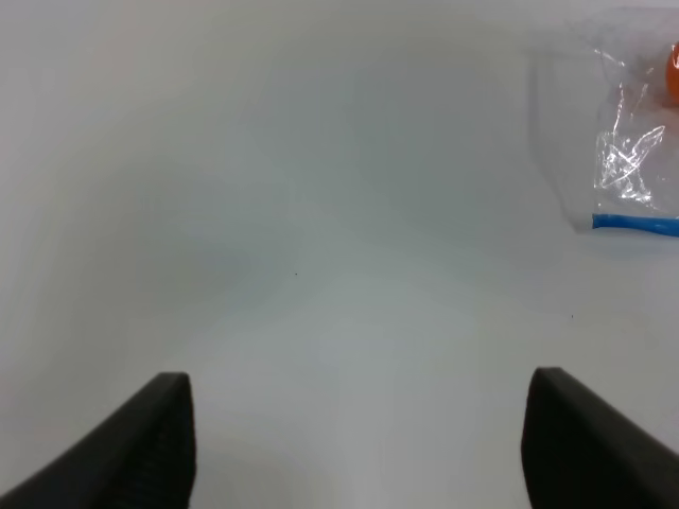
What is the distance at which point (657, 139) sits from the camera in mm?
361

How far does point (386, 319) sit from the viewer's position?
0.29m

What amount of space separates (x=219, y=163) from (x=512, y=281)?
16.2 centimetres

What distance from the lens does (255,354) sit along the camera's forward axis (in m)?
0.28

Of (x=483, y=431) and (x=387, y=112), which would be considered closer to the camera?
(x=483, y=431)

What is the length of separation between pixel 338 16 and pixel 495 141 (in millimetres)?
142

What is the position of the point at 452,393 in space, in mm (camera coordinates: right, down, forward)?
(47, 60, 269)

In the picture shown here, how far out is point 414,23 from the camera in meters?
0.42

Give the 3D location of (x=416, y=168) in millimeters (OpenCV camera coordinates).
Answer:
(42, -44, 344)

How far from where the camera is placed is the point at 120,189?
1.082 feet

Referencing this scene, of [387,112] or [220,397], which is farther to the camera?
[387,112]

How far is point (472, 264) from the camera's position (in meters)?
0.31

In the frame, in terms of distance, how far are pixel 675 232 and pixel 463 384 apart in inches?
5.56

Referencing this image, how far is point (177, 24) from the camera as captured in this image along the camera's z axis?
1.353ft

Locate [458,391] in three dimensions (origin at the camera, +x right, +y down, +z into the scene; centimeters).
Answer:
(5.0, 5.9, 26.9)

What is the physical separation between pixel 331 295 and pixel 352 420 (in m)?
0.06

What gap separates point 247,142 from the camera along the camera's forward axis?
0.35 metres

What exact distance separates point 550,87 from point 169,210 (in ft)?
0.76

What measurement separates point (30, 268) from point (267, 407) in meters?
0.13

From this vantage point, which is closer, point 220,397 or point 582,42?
point 220,397

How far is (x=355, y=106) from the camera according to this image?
0.37 metres
